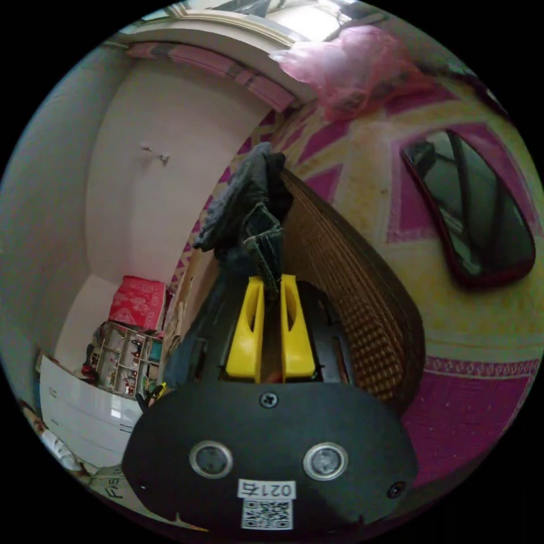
Quick one: the spot at (165,183) or the spot at (191,258), which is farther out from the camera?
the spot at (191,258)
Estimate the distance that separates the spot at (165,183) and the spot at (191,258). Don't use digits.
four feet
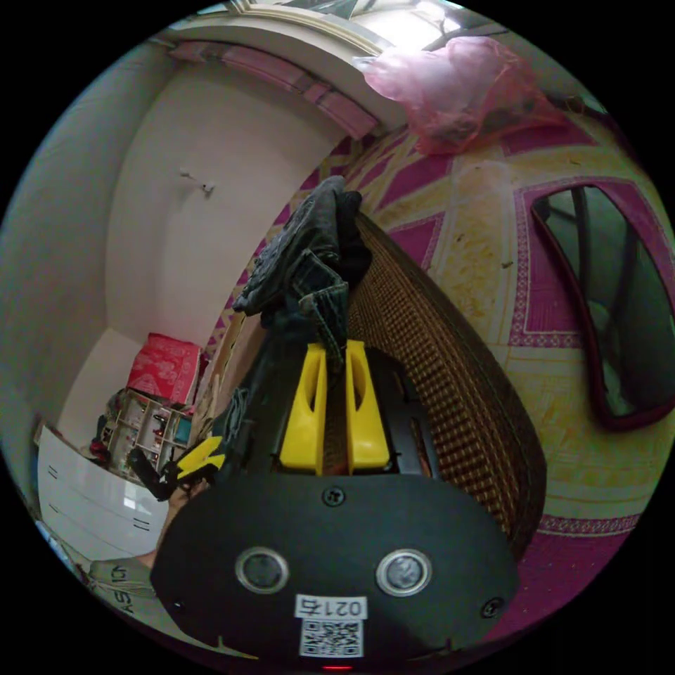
Estimate the distance that separates the spot at (206,193) and the spot at (225,207). Don't use digits.
one foot
